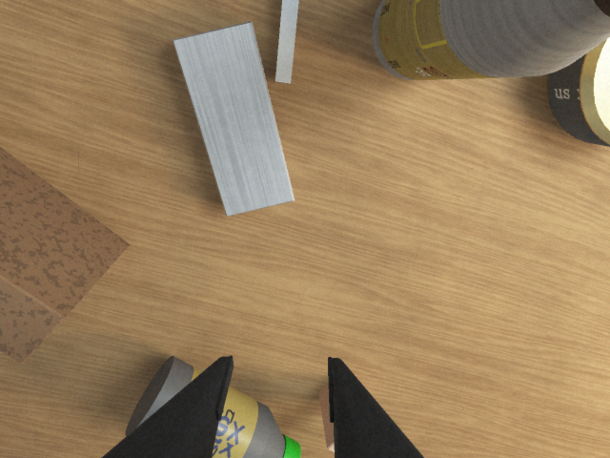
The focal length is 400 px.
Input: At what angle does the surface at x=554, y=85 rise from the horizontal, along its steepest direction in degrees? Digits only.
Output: 90
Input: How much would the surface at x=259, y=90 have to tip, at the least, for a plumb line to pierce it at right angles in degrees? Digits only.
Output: 0
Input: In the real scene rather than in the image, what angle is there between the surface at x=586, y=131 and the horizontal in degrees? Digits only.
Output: 90
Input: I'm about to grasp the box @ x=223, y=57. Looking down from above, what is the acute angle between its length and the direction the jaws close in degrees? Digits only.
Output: 78
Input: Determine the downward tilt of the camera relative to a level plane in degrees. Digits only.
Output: 70
